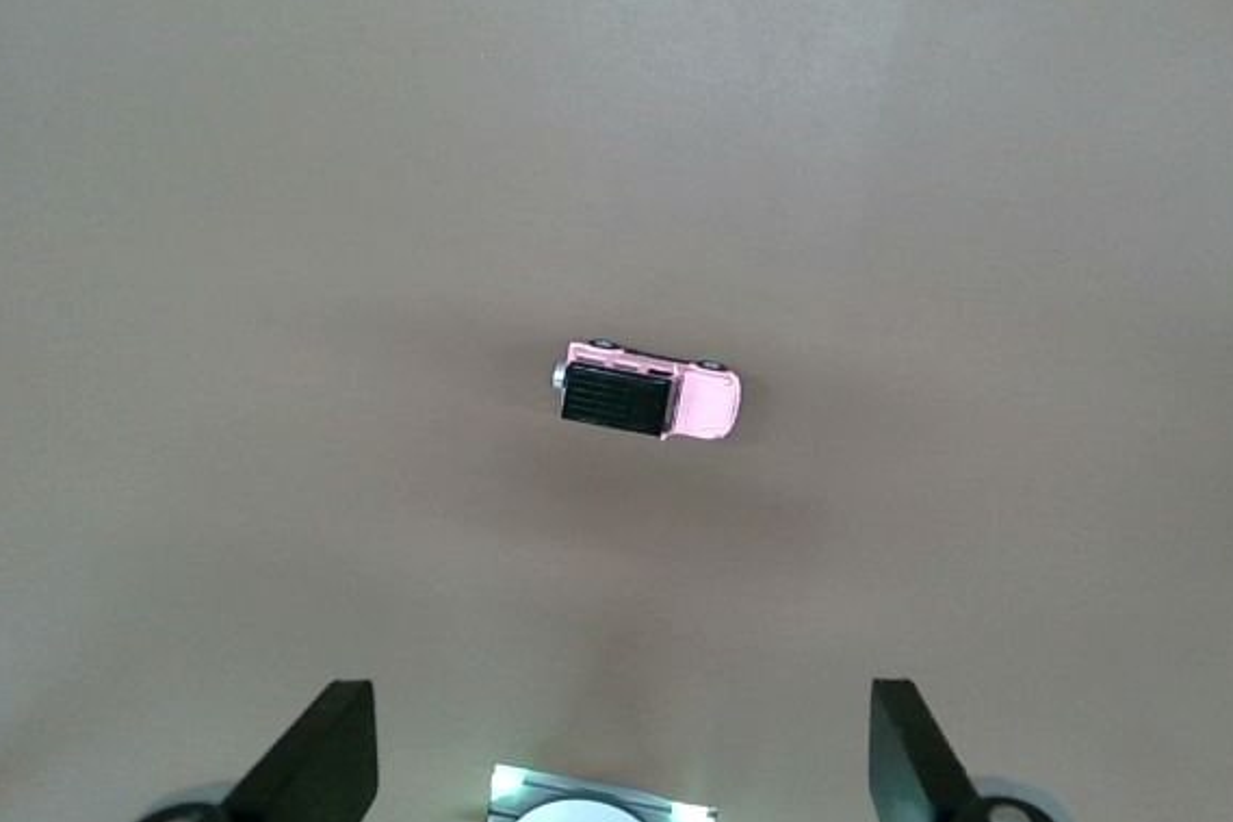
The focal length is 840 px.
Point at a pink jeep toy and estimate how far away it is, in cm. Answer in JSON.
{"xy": [616, 387], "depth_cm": 57.2}
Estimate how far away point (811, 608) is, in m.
0.665
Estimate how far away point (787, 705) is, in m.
0.690
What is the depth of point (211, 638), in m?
0.699
